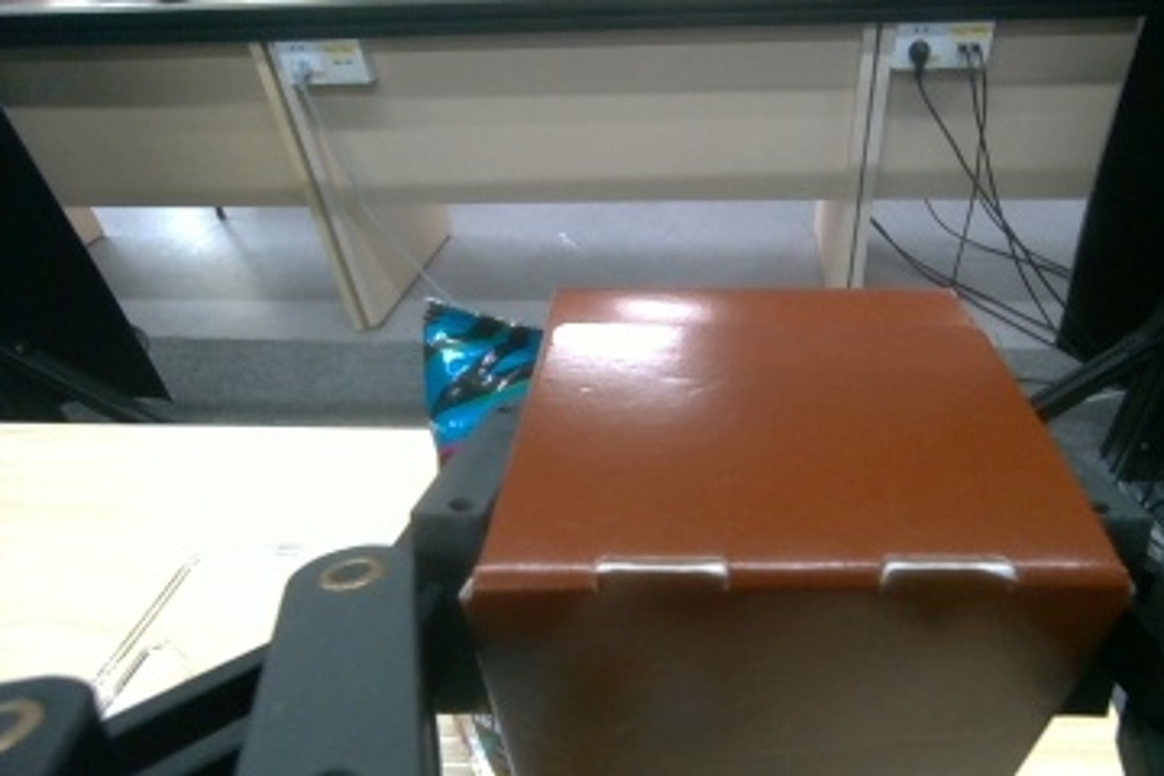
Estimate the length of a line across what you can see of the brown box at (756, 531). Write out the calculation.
Physical span: about 5.9 cm
Opposite edges: (486, 531), (1104, 531)
Span in the image = 1104 - 486 = 618 px
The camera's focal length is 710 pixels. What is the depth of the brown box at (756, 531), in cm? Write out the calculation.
Depth = focal length * physical span / span in the image = 710 * 5.9 / 618 = 6.8 cm
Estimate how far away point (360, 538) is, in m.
0.39
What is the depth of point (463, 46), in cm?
131.7
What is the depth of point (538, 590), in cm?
6.3
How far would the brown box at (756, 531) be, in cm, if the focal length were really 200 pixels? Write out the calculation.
Depth = focal length * physical span / span in the image = 200 * 5.9 / 618 = 1.9 cm
